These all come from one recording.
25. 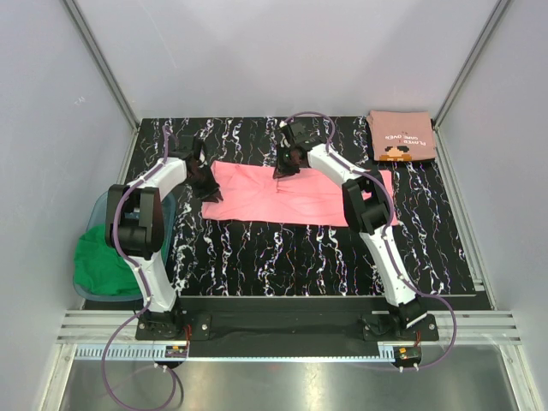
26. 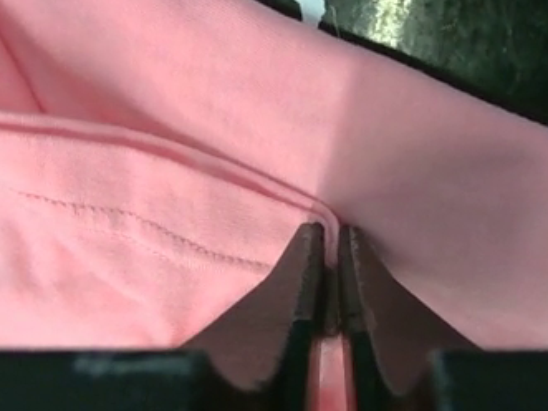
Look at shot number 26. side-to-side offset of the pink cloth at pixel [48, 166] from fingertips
7.3 cm to the left.
